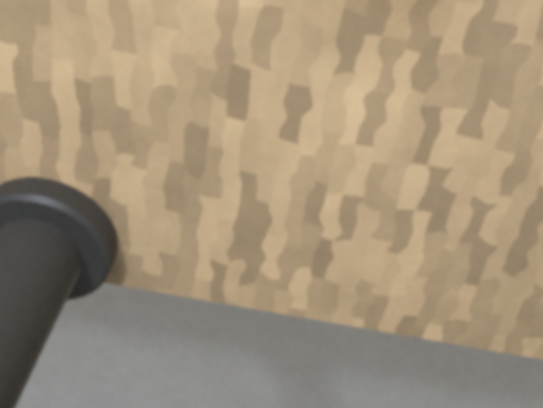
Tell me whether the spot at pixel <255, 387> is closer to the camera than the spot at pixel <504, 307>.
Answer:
nope
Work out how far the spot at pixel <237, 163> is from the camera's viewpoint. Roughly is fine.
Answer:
48 cm
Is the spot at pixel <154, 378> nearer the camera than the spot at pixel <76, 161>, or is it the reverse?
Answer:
the spot at pixel <76, 161>
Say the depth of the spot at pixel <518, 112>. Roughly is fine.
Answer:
43 cm
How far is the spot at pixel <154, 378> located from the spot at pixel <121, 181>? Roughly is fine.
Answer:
150 cm
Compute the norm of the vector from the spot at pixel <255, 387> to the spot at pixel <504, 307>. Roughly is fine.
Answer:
144 cm
